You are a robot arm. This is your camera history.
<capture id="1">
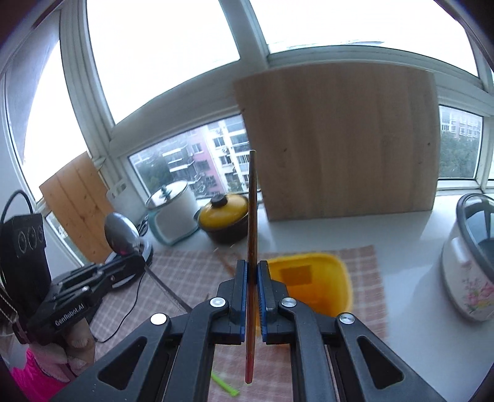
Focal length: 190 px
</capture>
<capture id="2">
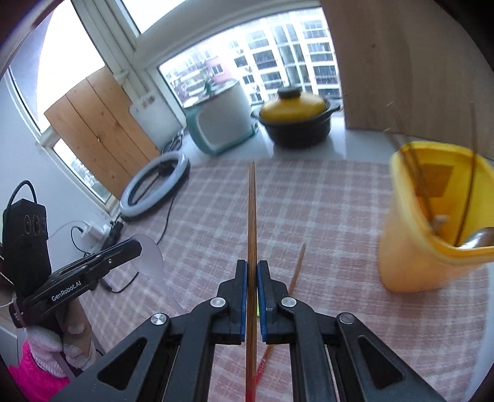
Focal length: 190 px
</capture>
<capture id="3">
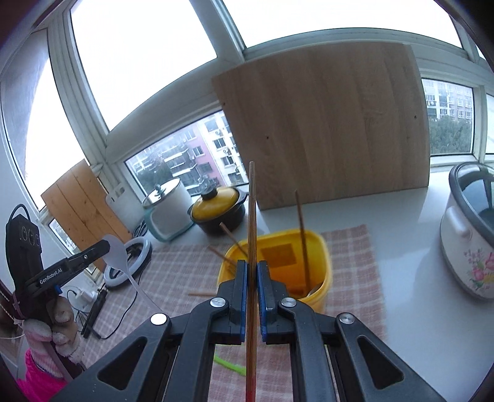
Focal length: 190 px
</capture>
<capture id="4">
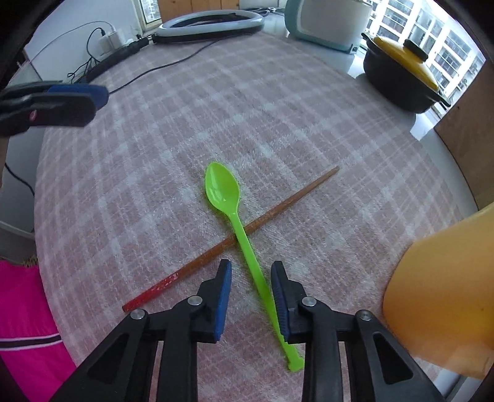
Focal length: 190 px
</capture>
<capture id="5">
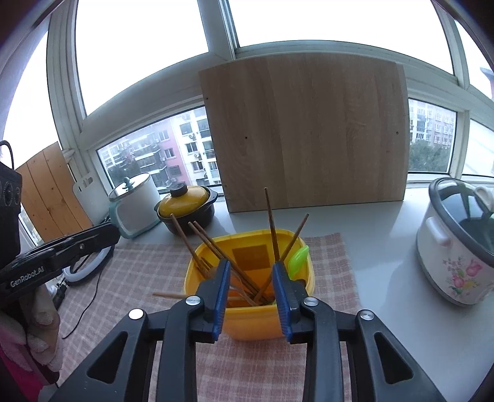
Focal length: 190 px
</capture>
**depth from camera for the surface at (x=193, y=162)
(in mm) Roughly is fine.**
645

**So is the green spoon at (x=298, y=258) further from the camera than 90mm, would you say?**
Yes.

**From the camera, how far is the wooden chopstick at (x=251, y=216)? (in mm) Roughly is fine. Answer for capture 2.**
142

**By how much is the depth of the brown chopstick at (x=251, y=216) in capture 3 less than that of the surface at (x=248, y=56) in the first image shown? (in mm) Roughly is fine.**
219

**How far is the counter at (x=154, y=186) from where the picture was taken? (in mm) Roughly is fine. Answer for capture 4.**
151

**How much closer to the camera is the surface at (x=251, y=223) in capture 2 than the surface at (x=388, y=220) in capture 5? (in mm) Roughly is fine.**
258

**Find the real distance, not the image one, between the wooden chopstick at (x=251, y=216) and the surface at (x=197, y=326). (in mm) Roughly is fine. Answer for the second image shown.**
92

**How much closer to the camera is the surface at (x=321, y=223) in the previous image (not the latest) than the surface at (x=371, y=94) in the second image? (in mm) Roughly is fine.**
141

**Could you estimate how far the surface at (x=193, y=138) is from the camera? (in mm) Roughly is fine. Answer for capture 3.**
636

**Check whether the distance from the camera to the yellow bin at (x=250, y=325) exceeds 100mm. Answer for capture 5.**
Yes.

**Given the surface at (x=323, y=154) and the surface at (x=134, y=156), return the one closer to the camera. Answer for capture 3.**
surface at (x=323, y=154)

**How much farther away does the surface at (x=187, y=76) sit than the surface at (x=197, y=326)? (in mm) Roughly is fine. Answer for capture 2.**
470

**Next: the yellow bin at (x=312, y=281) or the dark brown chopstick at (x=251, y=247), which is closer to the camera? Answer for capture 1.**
dark brown chopstick

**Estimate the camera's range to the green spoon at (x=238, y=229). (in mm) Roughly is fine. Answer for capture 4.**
136

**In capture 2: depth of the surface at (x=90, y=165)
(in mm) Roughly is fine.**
420

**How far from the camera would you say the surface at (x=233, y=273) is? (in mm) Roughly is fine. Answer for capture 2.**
269

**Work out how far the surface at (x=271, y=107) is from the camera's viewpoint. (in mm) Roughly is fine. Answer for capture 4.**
180

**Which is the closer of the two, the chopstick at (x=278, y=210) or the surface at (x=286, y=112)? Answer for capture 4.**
chopstick at (x=278, y=210)

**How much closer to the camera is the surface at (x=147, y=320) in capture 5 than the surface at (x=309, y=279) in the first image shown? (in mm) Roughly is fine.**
224

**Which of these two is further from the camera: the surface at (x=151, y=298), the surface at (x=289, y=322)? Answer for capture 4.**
surface at (x=151, y=298)

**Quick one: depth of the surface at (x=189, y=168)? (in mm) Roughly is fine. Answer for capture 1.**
708

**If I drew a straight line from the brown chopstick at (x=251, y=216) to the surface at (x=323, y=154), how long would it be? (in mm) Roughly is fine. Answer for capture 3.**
388

